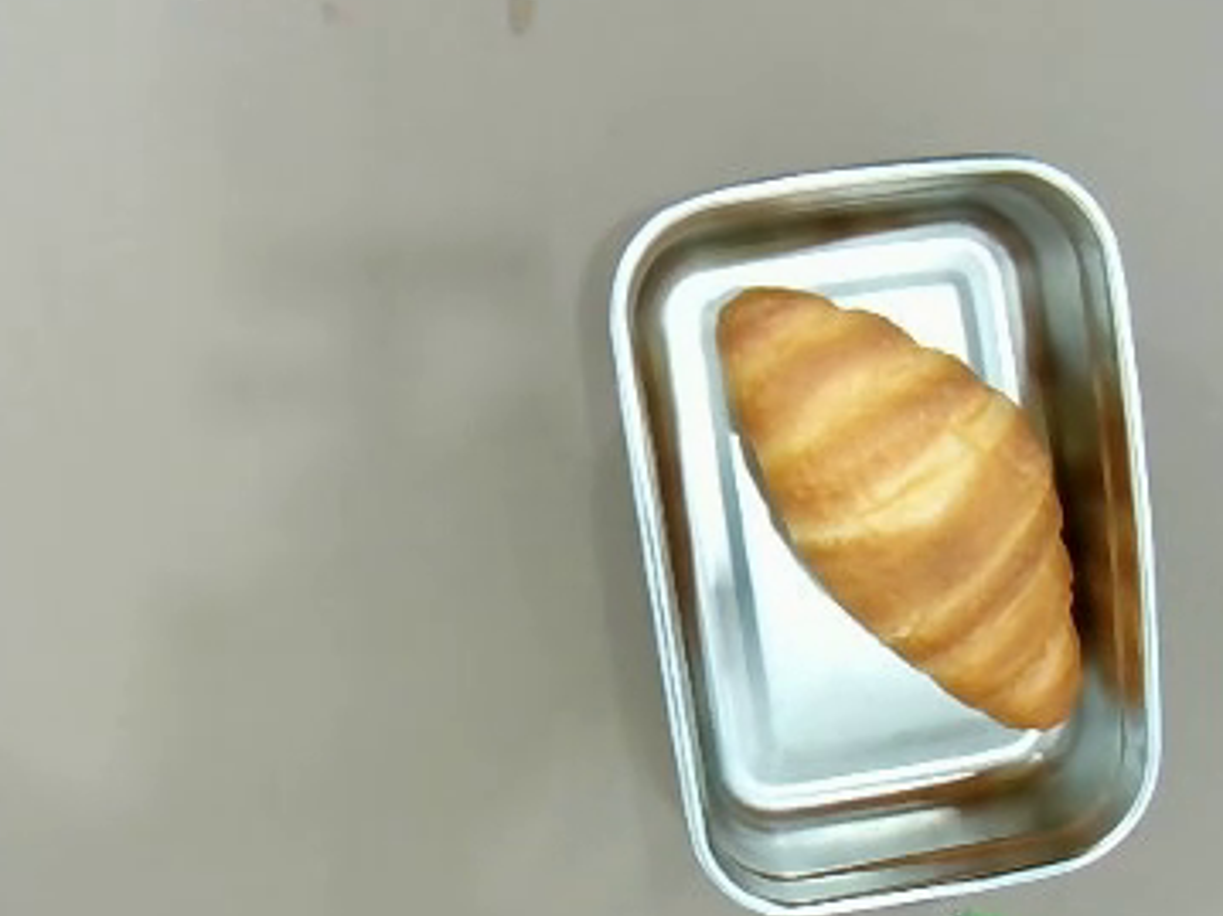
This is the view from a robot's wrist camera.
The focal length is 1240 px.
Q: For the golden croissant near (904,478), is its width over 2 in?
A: Yes
